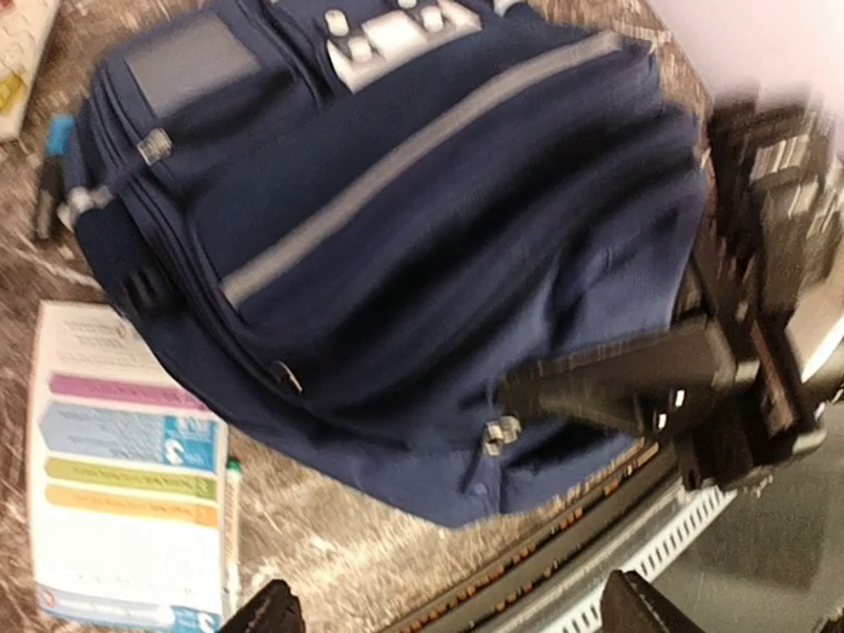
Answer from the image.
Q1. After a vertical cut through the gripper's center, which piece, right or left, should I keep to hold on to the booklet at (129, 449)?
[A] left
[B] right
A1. [A] left

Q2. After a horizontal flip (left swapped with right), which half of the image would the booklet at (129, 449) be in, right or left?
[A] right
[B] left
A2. [A] right

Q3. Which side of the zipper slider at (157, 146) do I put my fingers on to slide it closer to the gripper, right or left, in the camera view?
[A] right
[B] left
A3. [B] left

